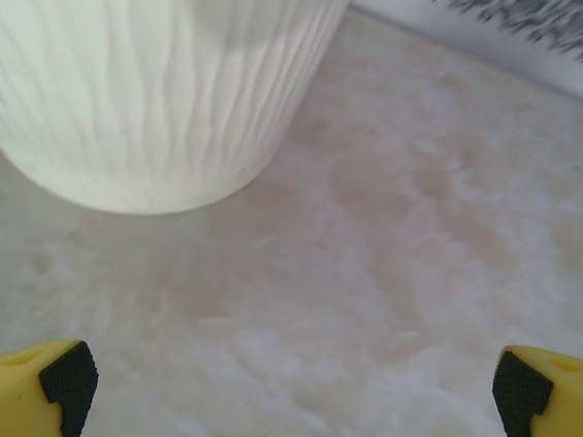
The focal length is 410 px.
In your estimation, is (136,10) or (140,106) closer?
(136,10)

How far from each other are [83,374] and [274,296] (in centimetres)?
17.8

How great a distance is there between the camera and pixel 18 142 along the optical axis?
0.722 feet

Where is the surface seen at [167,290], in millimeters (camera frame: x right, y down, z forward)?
(-76, 44, 249)

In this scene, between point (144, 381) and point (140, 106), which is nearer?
point (140, 106)

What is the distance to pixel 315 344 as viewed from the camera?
25.5 cm

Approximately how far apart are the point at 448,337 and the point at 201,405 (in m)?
0.169

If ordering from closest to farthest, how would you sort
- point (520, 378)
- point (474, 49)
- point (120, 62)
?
point (520, 378) → point (120, 62) → point (474, 49)

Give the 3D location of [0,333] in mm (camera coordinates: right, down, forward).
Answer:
(-157, 62, 216)

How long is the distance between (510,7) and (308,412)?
0.433 metres

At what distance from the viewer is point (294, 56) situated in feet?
0.578

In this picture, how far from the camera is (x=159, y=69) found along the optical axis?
16.0 cm

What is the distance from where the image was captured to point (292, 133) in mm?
335

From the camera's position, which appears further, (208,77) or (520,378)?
(208,77)

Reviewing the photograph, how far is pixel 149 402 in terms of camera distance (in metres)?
0.218

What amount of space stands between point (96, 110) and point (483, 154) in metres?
0.333

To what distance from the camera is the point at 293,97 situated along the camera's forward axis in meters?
0.213

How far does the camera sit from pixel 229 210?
286 millimetres

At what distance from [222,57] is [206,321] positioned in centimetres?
15.5

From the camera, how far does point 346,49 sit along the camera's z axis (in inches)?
15.94

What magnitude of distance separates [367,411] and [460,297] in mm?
112

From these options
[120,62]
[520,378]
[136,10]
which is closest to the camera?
[520,378]

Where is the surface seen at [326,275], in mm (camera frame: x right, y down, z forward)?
(24, 39, 280)
